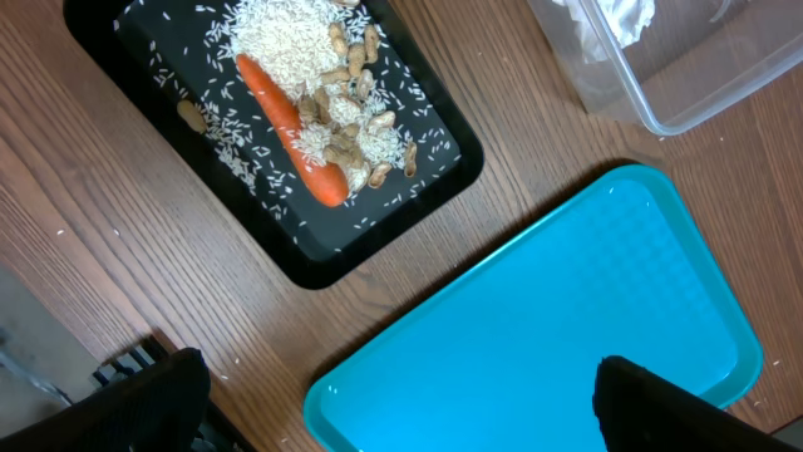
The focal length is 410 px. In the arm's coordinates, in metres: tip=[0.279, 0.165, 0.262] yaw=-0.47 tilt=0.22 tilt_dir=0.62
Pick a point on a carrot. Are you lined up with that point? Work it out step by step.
Carrot: at (324, 180)
Going straight down, the gripper lands at: (370, 187)
Gap right in the picture ≈ -0.037 m
Gap up in the picture ≈ 0.009 m
Picture right, in the arm's axes = (cos(yaw), sin(yaw)) = (cos(-0.47), sin(-0.47)) = (0.892, -0.453)
Picture up, in the arm's axes = (-sin(yaw), cos(yaw)) = (0.453, 0.892)
Move = gap right · picture right + gap up · picture up = -0.037 · (0.892, -0.453) + 0.009 · (0.453, 0.892) = (-0.029, 0.025) m
New position = tip + move = (0.279, 0.165) + (-0.029, 0.025) = (0.250, 0.190) m
Distance to move = √((-0.029)² + 0.025²) = 0.038 m
Lined up (within 0.02 m)? 0.038 ≥ 0.02, so no
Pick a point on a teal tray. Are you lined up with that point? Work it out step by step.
Teal tray: at (604, 286)
Going straight down, the gripper lands at: (370, 187)
Gap right in the picture ≈ 0.227 m
Gap up in the picture ≈ -0.101 m
Picture right, in the arm's axes = (cos(yaw), sin(yaw)) = (cos(-0.47), sin(-0.47)) = (0.892, -0.453)
Picture up, in the arm's axes = (-sin(yaw), cos(yaw)) = (0.453, 0.892)
Move = gap right · picture right + gap up · picture up = 0.227 · (0.892, -0.453) + (-0.101) · (0.453, 0.892) = (0.157, -0.193) m
New position = tip + move = (0.279, 0.165) + (0.157, -0.193) = (0.436, -0.028) m
Distance to move = √(0.157² + (-0.193)²) = 0.249 m
Lined up (within 0.02 m)? 0.249 ≥ 0.02, so no
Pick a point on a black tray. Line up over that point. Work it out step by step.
Black tray: at (316, 250)
Going straight down, the gripper lands at: (370, 187)
Gap right in the picture ≈ -0.049 m
Gap up in the picture ≈ -0.058 m
Picture right, in the arm's axes = (cos(yaw), sin(yaw)) = (cos(-0.47), sin(-0.47)) = (0.892, -0.453)
Picture up, in the arm's axes = (-sin(yaw), cos(yaw)) = (0.453, 0.892)
Move = gap right · picture right + gap up · picture up = -0.049 · (0.892, -0.453) + (-0.058) · (0.453, 0.892) = (-0.070, -0.030) m
New position = tip + move = (0.279, 0.165) + (-0.070, -0.030) = (0.209, 0.135) m
Distance to move = √((-0.070)² + (-0.030)²) = 0.076 m
Already lined up (within 0.02 m)? 0.076 ≥ 0.02, so no
